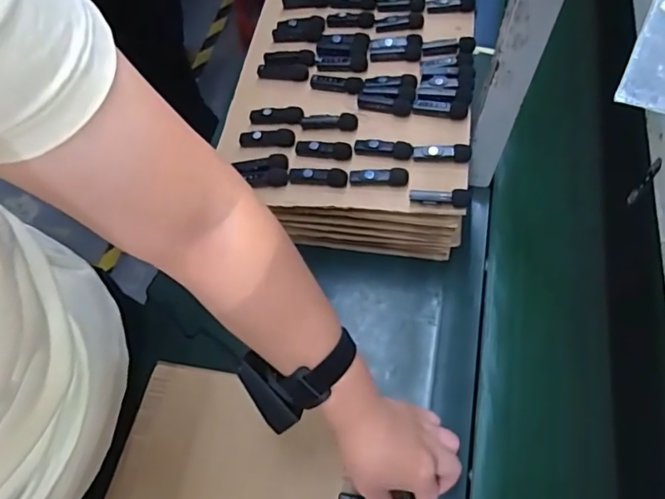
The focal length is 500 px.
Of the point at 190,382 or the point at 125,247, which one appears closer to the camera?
the point at 125,247

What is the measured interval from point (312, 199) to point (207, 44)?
1523 mm

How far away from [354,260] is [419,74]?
0.811 feet

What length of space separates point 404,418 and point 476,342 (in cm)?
17.2

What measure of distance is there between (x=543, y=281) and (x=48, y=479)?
61.2 centimetres

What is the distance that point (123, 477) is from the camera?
54.9cm

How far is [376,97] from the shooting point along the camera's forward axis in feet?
1.96

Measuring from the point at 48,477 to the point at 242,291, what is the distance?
0.20 metres

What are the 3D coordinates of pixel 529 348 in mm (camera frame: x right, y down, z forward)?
(296, 148, 733)

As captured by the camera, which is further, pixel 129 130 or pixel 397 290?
pixel 397 290

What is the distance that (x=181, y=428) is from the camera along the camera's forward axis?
1.843 ft

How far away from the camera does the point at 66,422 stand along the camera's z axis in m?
0.40

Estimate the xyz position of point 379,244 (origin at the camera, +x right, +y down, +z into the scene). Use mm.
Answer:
(60, -7, 625)

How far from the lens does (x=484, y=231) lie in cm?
64.9

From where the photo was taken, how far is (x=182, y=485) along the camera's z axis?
538mm

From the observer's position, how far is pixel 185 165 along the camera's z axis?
1.061 ft

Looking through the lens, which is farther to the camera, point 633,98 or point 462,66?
point 462,66

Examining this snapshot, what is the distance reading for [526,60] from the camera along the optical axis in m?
0.46

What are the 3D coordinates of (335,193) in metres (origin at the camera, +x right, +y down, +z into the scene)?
(0.005, -0.063, 0.561)

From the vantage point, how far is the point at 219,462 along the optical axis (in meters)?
0.55

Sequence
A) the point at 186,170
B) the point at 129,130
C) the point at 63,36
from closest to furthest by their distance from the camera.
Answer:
the point at 63,36 < the point at 129,130 < the point at 186,170

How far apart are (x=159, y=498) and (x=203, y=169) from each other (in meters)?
0.37

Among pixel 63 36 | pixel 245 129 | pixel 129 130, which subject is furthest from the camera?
pixel 245 129
